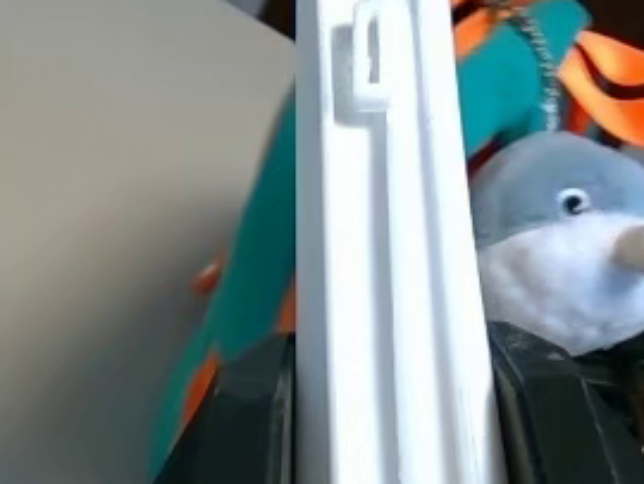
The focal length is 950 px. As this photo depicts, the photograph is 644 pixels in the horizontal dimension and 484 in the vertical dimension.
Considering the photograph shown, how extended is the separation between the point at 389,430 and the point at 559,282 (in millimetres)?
191

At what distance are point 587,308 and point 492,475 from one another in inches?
7.79

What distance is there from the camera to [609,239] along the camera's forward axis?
28.1 cm

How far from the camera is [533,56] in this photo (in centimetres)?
30.8

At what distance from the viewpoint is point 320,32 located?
14.1 centimetres

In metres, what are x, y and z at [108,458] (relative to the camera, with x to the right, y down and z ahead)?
(-0.091, 0.093, 0.398)

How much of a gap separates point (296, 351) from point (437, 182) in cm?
2.9

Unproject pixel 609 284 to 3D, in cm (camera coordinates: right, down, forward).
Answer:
(8.6, 1.3, 28.3)

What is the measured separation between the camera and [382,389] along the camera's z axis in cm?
10.5

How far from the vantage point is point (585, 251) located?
0.281 metres

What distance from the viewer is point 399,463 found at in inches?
3.83

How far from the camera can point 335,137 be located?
129mm

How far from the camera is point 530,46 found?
0.308 metres

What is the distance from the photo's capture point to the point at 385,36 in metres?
0.138

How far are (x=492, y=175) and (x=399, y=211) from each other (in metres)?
0.183

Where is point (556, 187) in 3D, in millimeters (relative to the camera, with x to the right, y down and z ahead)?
(71, -16, 289)

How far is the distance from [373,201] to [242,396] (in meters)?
0.035
